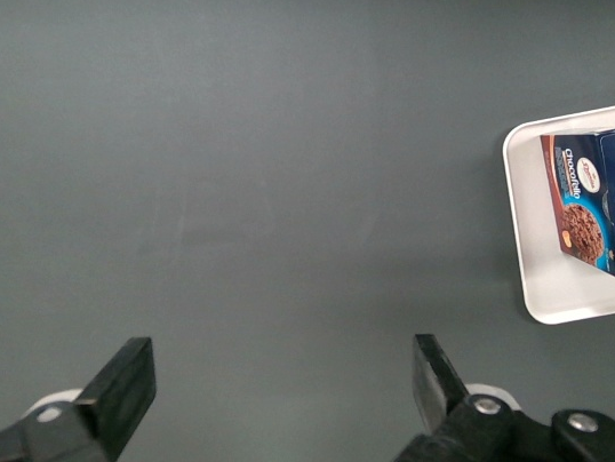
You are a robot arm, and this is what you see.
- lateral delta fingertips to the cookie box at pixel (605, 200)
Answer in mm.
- 315mm right
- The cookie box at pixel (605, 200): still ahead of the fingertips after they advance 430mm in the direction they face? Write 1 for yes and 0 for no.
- 0
